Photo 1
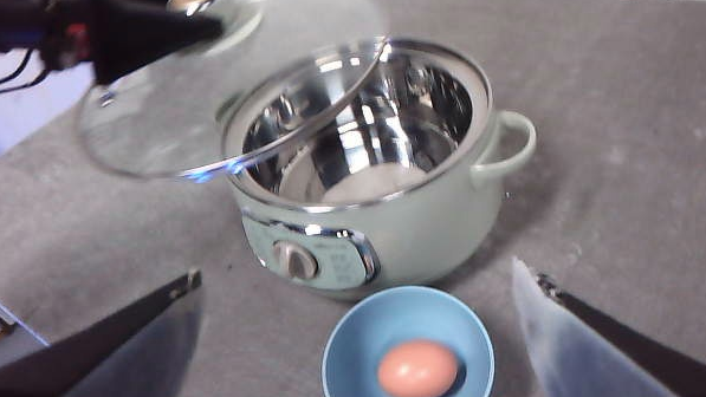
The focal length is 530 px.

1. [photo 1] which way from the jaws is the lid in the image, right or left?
left
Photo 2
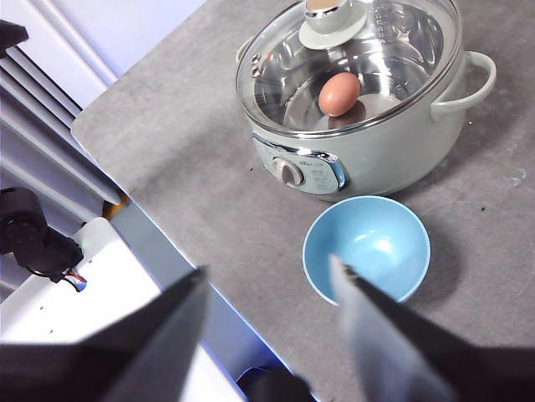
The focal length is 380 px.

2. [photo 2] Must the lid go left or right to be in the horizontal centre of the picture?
left
